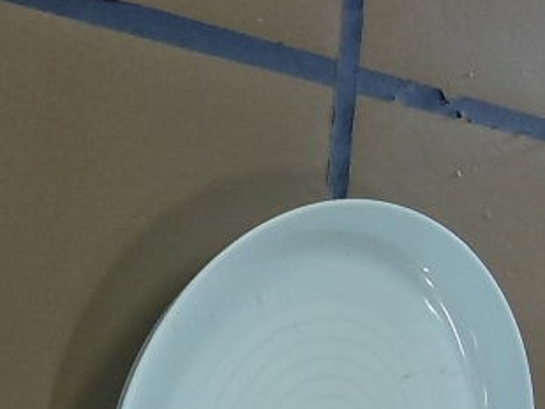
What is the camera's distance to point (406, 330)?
0.315m

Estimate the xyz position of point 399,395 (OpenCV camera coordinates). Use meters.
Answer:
(0.049, 0.074, 0.313)

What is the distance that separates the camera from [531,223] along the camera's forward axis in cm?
36.4

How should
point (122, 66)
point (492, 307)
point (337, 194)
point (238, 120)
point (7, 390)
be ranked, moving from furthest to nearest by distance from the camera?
point (492, 307) > point (337, 194) > point (238, 120) > point (122, 66) > point (7, 390)

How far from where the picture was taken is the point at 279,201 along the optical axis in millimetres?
287

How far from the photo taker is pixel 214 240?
0.271 meters

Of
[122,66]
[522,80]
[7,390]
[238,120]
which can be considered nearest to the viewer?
[7,390]

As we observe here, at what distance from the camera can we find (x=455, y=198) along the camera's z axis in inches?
13.30

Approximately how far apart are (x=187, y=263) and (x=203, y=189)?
2.5 centimetres

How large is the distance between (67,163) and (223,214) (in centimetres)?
5.6

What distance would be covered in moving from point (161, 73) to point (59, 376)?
99mm

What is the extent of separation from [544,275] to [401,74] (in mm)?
117

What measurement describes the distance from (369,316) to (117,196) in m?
0.108

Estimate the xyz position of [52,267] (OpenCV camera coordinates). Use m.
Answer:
(-0.065, 0.018, 0.238)

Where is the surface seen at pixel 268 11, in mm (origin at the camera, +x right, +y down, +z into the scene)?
(-1, -65, 287)

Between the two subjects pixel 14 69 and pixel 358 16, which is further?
pixel 358 16

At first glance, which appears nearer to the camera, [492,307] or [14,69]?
[14,69]

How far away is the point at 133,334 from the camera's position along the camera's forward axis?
252mm

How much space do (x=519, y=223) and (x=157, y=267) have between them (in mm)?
175

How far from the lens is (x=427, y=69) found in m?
0.330

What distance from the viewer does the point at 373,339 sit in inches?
12.03

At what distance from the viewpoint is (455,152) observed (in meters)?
0.338

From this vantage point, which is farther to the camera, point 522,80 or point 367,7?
point 522,80
